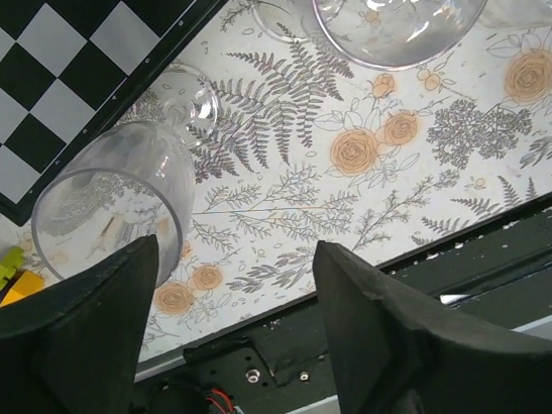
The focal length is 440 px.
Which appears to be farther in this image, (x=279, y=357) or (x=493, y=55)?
(x=279, y=357)

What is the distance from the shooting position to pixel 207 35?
1.042 feet

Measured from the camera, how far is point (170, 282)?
1.327 feet

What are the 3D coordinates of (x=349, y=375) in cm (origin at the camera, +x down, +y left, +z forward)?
(4.1, -1.8, 10.8)

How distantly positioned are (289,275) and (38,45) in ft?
0.92

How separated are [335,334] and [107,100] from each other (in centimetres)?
26.1

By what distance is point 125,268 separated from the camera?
0.369ft

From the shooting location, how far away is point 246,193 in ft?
1.23

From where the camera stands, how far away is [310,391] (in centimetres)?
47.2

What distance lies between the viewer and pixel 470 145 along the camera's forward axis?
0.38m

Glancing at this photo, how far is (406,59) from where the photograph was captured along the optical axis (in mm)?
137

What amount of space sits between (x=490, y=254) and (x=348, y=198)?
0.498 ft

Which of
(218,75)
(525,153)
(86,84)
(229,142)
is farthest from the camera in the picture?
(525,153)

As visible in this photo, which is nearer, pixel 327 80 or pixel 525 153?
pixel 327 80

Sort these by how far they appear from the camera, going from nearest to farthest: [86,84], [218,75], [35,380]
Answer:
[35,380]
[86,84]
[218,75]

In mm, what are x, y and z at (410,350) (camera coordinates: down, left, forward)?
(23, -21, 70)

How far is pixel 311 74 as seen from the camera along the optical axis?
33.7cm

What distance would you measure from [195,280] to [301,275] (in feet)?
0.33

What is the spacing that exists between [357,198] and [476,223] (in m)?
0.12

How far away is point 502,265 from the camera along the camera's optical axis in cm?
42.8

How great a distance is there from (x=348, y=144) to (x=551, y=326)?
29.6cm

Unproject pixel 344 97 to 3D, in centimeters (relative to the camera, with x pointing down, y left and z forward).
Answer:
(-8.7, -5.4, 34.7)

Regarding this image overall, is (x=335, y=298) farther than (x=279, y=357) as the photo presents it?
No
